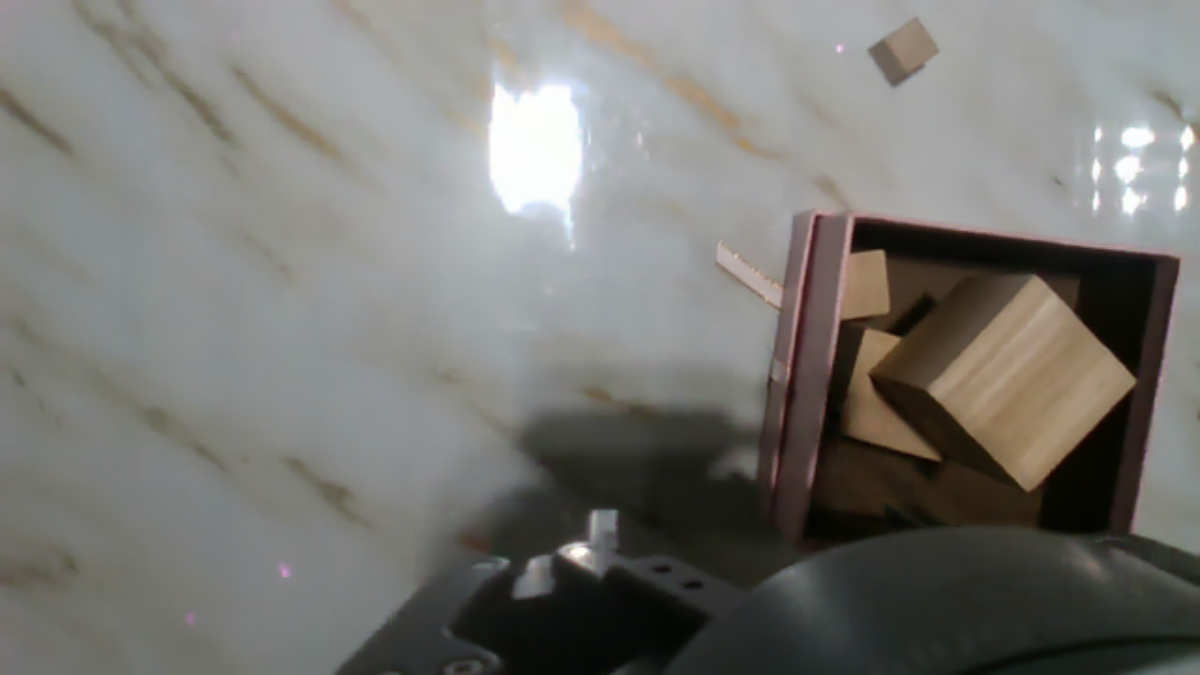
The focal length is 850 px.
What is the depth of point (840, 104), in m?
0.42
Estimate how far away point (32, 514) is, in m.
0.41
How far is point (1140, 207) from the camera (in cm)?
43.0
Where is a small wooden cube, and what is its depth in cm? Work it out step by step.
Pixel: (1002, 377)
Opposite edges: (935, 310), (1074, 449)
Span in pixels = sqrt((1074 - 935)^2 + (449 - 310)^2) = 197 px
Actual span: about 7.5 cm
Depth = focal length * actual span / span in pixels = 850 * 7.5 / 197 = 32.4 cm
